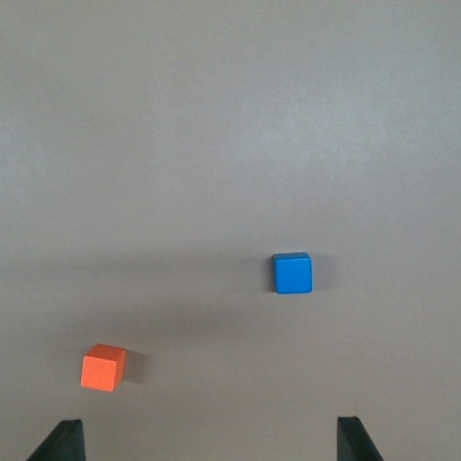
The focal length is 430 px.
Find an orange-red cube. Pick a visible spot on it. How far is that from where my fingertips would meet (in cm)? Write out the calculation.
Where the fingertips would meet: pixel (210, 424), depth ≈ 16.4 cm
Orange-red cube: pixel (104, 363), depth ≈ 62.7 cm
Ahead = object depth - fingertip depth = 62.7 - 16.4 = 46.3 cm
Right of the fingertips ≈ -18.5 cm
Down from the fingertips ≈ 8.0 cm
Straight-line distance = √(ahead² + right² + down²) = √(46.3² + (-18.5)² + 8.0²) = 50.5 cm
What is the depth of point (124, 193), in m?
0.628
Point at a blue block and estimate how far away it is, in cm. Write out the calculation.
Location: (292, 267)
Edge pixels: (292, 253), (294, 293)
Size in pixels = √((294 - 292)² + (293 - 253)²) = 40 px
True size ≈ 5.5 cm
Distance from the camera = focal length × true size / size in pixels = 430 × 5.5 / 40 = 59.1 cm
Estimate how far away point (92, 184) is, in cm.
62.7
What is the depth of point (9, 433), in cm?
71.2
